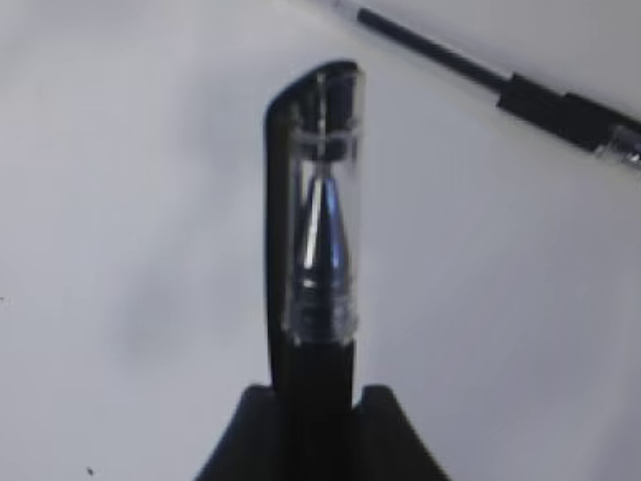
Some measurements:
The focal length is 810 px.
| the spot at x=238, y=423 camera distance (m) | 0.103 |
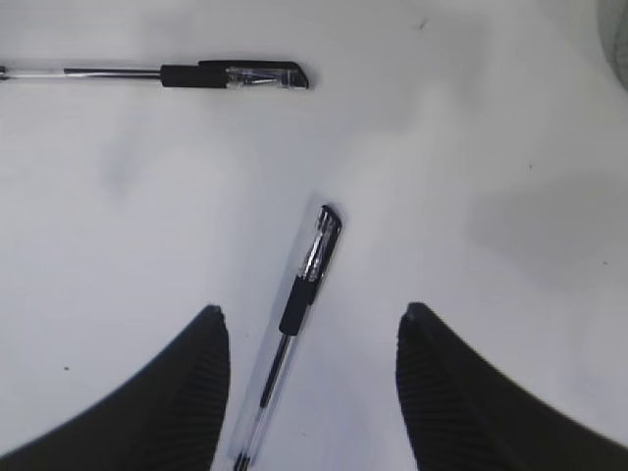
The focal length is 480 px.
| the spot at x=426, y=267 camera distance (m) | 0.244 |
